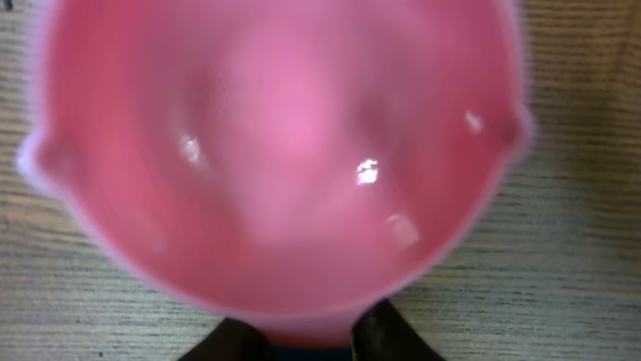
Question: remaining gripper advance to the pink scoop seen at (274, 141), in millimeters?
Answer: 11

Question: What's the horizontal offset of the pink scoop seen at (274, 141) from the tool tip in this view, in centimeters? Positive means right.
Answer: -1.1

